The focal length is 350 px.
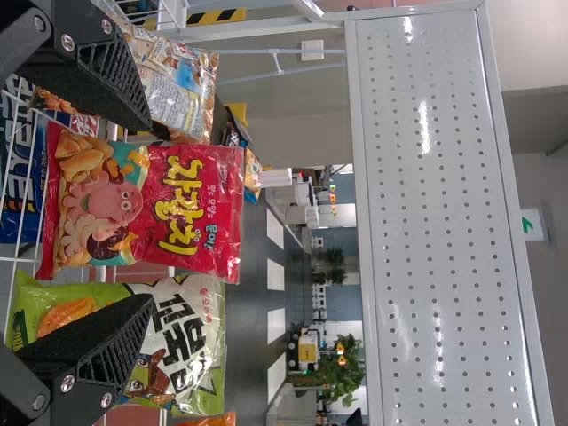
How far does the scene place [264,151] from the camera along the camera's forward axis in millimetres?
2228

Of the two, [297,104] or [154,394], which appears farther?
[297,104]

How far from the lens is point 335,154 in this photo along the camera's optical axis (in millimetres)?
2275

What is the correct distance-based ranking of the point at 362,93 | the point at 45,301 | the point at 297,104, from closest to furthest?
the point at 45,301 < the point at 362,93 < the point at 297,104

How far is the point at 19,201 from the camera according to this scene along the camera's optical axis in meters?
0.408

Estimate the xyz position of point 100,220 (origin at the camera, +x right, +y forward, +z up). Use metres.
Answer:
(-0.201, 0.373, -0.010)

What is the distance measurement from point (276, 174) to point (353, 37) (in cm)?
219.1

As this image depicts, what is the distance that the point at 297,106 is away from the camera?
181.7 cm

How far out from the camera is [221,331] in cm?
43.1

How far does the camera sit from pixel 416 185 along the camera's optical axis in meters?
0.432

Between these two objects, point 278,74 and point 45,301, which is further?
point 278,74

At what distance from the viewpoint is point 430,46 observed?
464 millimetres

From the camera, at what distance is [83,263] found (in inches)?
14.81

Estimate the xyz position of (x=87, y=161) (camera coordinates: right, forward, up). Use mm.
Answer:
(-225, 389, 56)

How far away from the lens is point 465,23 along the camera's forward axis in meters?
0.464

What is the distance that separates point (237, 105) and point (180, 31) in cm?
137.5

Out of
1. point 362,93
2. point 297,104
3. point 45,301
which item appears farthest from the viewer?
point 297,104

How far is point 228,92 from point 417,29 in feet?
5.095

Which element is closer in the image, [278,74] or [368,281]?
[368,281]

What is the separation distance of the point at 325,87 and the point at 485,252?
154.0 cm

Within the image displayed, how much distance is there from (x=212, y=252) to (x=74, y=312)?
0.152 metres

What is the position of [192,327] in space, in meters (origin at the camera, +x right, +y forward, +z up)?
(-0.111, 0.404, -0.136)
